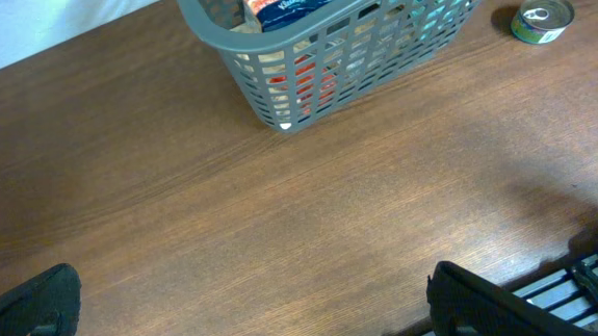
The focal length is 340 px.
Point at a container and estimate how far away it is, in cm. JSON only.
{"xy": [305, 67], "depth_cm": 37.7}
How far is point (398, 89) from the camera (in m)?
0.556
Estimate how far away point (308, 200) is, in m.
0.509
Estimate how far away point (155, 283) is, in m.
0.493
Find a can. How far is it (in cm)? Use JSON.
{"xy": [546, 15], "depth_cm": 53.7}
